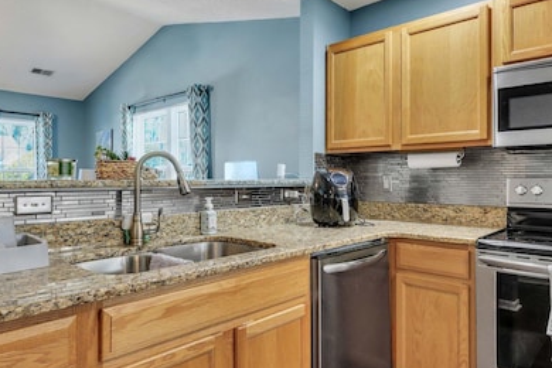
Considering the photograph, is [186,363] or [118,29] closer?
[186,363]

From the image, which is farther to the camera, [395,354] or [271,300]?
[395,354]

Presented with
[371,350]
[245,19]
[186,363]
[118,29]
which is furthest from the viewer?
[118,29]

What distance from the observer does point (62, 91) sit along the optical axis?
6352mm

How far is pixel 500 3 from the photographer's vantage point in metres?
2.04

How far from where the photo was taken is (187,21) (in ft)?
15.5

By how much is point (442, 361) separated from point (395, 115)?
4.45 feet

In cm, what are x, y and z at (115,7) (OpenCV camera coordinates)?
(-190, -208, 460)

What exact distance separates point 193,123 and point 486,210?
3.20m

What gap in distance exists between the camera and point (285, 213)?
2429mm

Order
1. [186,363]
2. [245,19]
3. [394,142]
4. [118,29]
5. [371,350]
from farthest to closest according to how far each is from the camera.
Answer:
[118,29], [245,19], [394,142], [371,350], [186,363]

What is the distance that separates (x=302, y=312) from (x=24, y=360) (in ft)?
3.24

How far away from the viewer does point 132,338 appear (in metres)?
1.06

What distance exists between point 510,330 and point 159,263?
1.51 meters

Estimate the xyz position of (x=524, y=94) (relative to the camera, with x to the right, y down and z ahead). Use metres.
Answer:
(1.20, -0.44, 1.96)

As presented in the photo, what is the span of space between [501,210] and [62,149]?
658 cm

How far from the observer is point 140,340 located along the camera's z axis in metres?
1.08

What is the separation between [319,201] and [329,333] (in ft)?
2.60

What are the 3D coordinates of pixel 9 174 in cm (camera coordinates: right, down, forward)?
(-413, -14, 600)

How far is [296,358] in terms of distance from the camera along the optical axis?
157cm

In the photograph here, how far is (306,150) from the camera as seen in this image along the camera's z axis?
2689 mm

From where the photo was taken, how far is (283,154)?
378 centimetres

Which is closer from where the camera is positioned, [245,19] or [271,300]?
[271,300]
